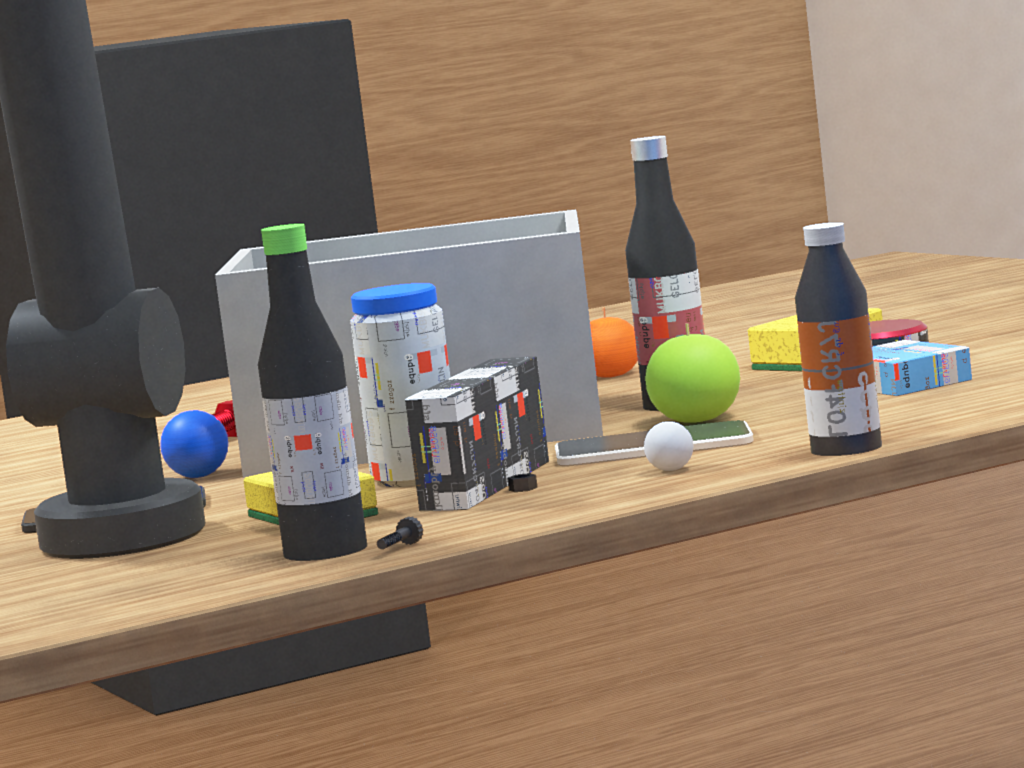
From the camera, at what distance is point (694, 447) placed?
217.5 cm

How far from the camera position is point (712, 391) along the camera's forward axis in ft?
7.45

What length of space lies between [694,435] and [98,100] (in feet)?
1.76

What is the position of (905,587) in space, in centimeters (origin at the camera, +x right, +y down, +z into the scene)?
(63.2, 32.7, 447.1)

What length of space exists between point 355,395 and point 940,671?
1862 millimetres

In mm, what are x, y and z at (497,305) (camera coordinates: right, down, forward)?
(-12, -64, 2280)

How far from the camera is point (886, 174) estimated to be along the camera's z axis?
6954mm

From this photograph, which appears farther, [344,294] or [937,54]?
[937,54]

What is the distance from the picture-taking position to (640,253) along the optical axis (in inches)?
93.02

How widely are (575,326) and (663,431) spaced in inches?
8.49

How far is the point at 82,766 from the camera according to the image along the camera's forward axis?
400.3 cm

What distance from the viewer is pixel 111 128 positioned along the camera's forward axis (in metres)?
4.13

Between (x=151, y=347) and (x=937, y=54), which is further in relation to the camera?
(x=937, y=54)

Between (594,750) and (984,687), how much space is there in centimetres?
55.2

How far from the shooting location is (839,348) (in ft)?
6.80

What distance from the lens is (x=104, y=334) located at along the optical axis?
2.03 meters
